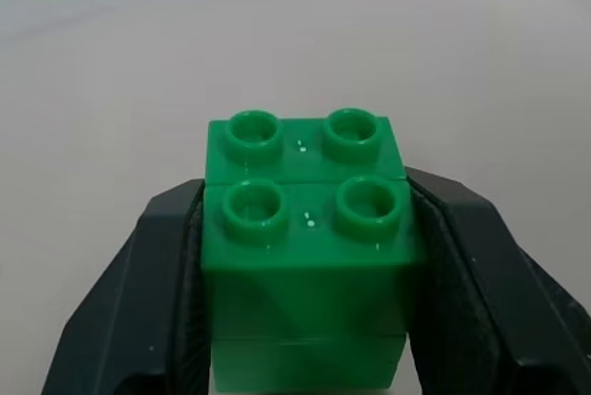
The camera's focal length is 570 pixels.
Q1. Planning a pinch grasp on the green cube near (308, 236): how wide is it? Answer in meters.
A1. Around 0.030 m.

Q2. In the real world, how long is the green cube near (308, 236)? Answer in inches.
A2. Around 1.9 in.

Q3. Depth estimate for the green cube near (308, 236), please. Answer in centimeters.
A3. Around 7.9 cm.

